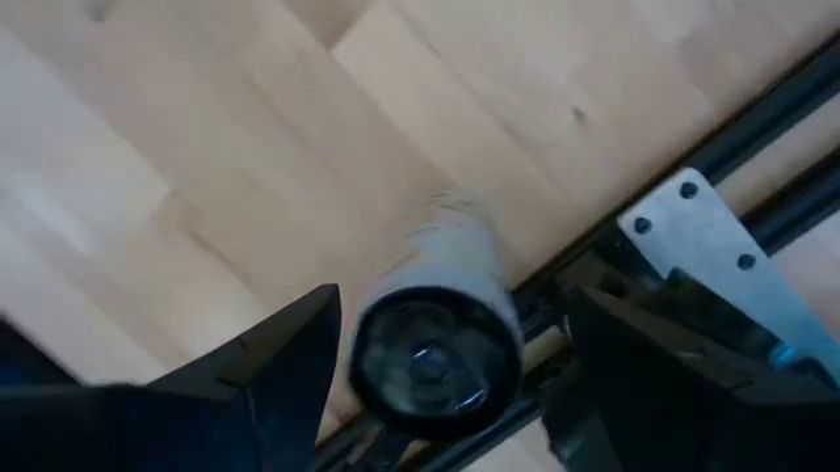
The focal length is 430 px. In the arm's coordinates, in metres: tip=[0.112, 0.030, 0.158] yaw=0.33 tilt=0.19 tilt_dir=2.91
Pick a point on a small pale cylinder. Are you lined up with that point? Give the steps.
Small pale cylinder: pixel (431, 327)
Where the gripper would land: (477, 198)
Error right in the picture ≈ -0.009 m
Error up in the picture ≈ -0.013 m
Picture right, in the arm's axes = (cos(yaw), sin(yaw)) = (cos(0.33), sin(0.33)) = (0.946, 0.324)
Picture up, in the arm's axes = (-sin(yaw), cos(yaw)) = (-0.324, 0.946)
Move = error right × picture right + error up × picture up = -0.009 × (0.946, 0.324) + (-0.013) × (-0.324, 0.946) = (-0.004, -0.015) m
Goal = tip + move = (0.112, 0.030) + (-0.004, -0.015) = (0.108, 0.015) m
Length of the move = √((-0.004)² + (-0.015)²) = 0.016 m
Lined up (within 0.02 m)? 0.016 < 0.02, so yes
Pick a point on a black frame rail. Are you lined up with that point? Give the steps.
Black frame rail: pixel (735, 131)
Where the gripper would land: (477, 198)
Error right in the picture ≈ 0.140 m
Error up in the picture ≈ 0.043 m
Picture right, in the arm's axes = (cos(yaw), sin(yaw)) = (cos(0.33), sin(0.33)) = (0.946, 0.324)
Picture up, in the arm's axes = (-sin(yaw), cos(yaw)) = (-0.324, 0.946)
Move = error right × picture right + error up × picture up = 0.140 × (0.946, 0.324) + 0.043 × (-0.324, 0.946) = (0.119, 0.086) m
Goal = tip + move = (0.112, 0.030) + (0.119, 0.086) = (0.231, 0.116) m
Length of the move = √(0.119² + 0.086²) = 0.147 m
Lined up (within 0.02 m)? 0.147 ≥ 0.02, so no
